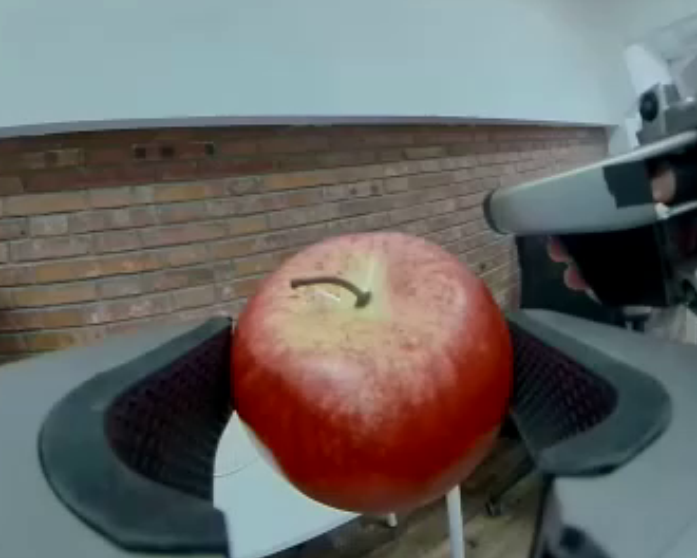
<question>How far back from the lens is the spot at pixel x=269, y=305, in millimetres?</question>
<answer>About 79 mm from the camera.</answer>
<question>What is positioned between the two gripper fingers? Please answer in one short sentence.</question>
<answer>An apple is positioned between the two gripper fingers.</answer>
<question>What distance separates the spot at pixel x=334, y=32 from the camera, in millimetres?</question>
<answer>Somewhere near 775 mm.</answer>
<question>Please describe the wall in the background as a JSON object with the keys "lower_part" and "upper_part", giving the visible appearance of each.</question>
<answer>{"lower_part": "exposed brick", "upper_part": "plain, pale surface"}</answer>
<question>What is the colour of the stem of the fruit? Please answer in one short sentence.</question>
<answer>The stem of the fruit is brown.</answer>
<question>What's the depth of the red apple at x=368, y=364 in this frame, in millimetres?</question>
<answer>I'd estimate 66 mm.</answer>
